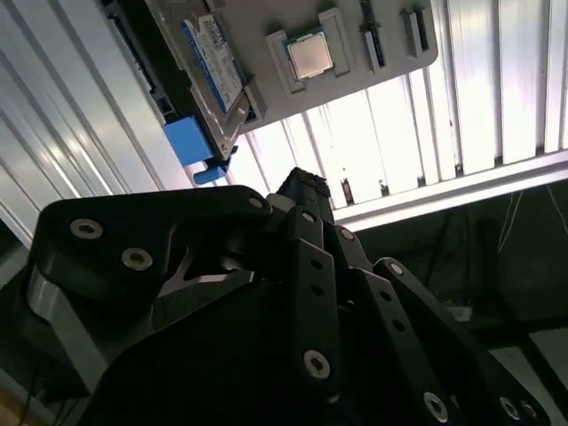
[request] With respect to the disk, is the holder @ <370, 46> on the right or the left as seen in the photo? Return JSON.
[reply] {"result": "right"}
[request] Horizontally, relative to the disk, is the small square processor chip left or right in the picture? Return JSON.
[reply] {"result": "right"}
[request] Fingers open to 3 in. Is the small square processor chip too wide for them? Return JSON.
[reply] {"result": false}
